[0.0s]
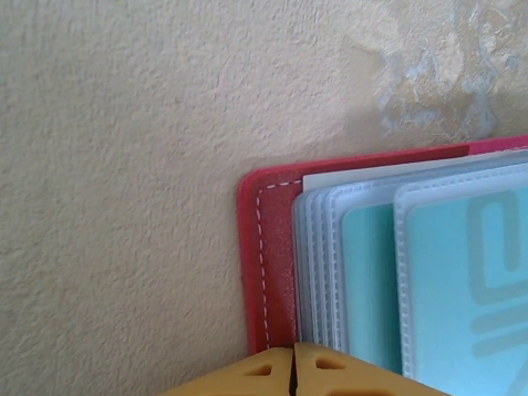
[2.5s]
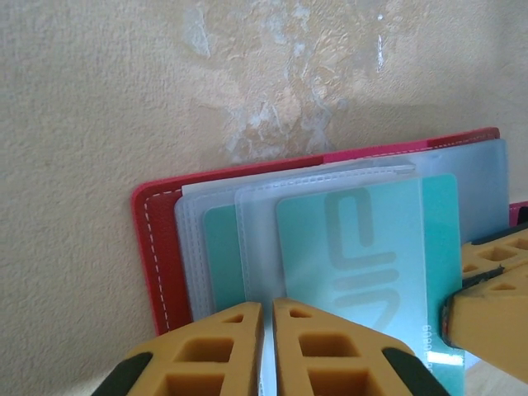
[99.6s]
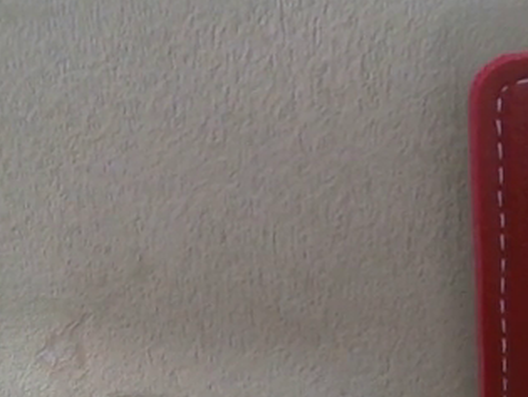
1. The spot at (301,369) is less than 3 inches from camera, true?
No
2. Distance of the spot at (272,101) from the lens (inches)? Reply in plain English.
The distance between the lens and the spot at (272,101) is 4 inches.
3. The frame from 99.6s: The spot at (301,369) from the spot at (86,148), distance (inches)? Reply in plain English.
Straight-line distance, the spot at (301,369) to the spot at (86,148): 2 inches.
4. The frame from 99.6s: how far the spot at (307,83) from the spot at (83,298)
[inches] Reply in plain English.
Measured point to point, the spot at (307,83) and the spot at (83,298) are 2 inches apart.
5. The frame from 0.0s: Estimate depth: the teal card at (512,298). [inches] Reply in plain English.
The range from the camera to the teal card at (512,298) is 4 inches.
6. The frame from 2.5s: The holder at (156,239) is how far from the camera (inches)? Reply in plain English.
The holder at (156,239) is at a depth of 3 inches.
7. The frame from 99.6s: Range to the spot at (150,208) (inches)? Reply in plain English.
The range from the camera to the spot at (150,208) is 4 inches.
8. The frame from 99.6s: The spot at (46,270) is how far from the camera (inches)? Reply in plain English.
The spot at (46,270) lies at roughly 4 inches from the camera.
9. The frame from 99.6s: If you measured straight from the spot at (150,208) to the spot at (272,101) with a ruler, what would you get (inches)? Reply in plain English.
The actual distance between the spot at (150,208) and the spot at (272,101) is close to 1 inch.
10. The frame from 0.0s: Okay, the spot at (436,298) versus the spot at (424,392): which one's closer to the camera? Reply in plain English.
Between the spot at (436,298) and the spot at (424,392), the one closer to the camera is the spot at (424,392).
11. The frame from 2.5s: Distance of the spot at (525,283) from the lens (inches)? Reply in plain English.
The z-distance from the camera to the spot at (525,283) is 4 inches.
